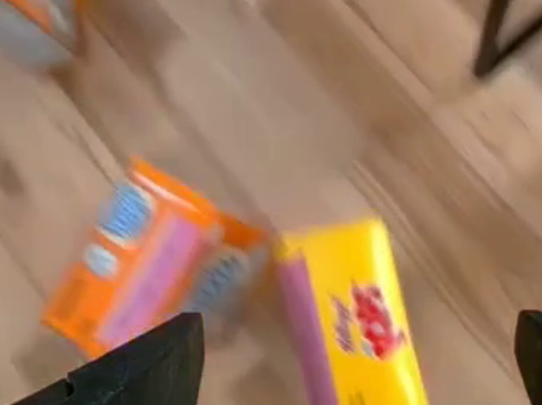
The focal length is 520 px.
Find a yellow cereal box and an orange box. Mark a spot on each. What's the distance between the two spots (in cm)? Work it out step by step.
Yellow cereal box: at (336, 264), depth ≈ 17.6 cm
Orange box: at (124, 289), depth ≈ 18.7 cm
Difference in the image plane ≈ 7.7 cm
Depth difference = 18.7 − 17.6 = 1.1 cm
Total distance = √(difference in the image plane² + depth difference²) = √(7.7² + 1.1²) = 7.8 cm
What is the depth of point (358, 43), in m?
0.32
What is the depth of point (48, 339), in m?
0.33
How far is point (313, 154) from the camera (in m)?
0.31
